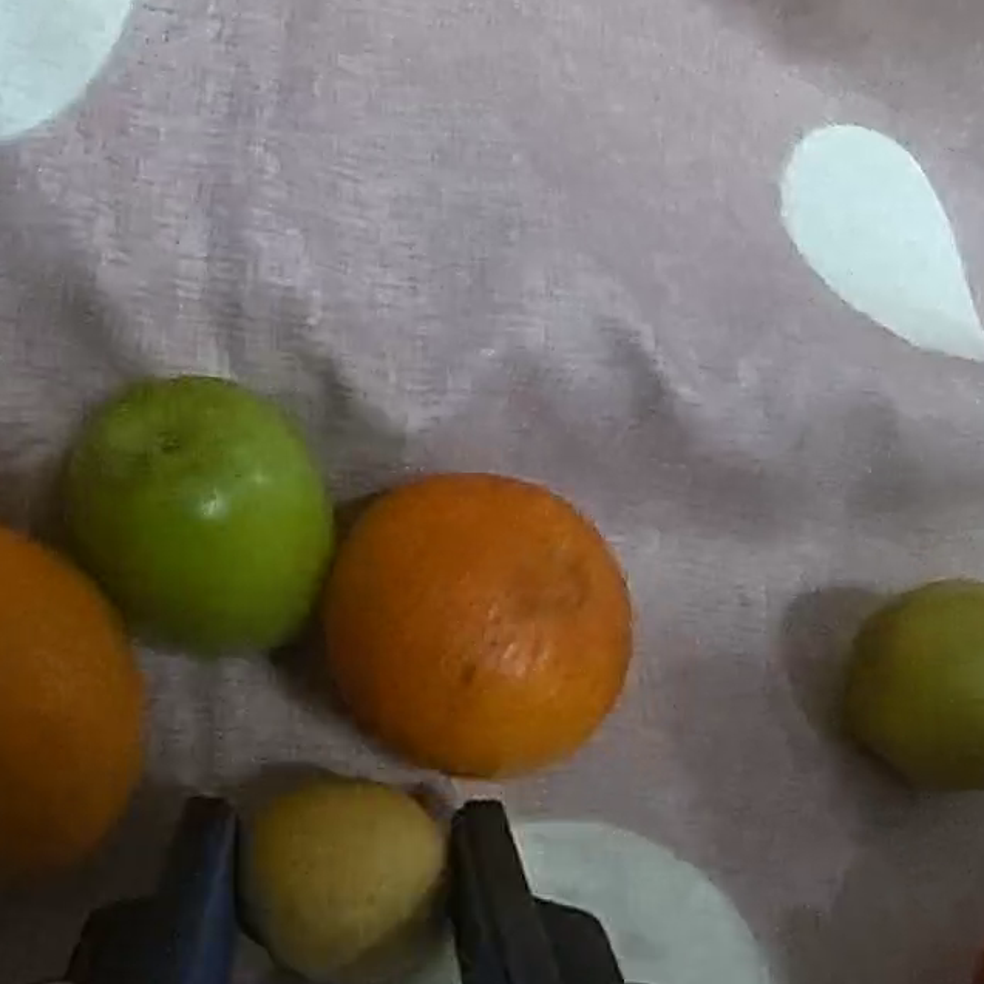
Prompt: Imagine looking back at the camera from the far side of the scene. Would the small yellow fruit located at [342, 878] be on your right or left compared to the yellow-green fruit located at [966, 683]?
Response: Right

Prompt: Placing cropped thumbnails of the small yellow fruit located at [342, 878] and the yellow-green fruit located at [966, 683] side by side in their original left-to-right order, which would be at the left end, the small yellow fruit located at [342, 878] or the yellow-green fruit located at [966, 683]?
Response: The small yellow fruit

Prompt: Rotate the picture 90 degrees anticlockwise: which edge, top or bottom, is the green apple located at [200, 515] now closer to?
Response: Bottom

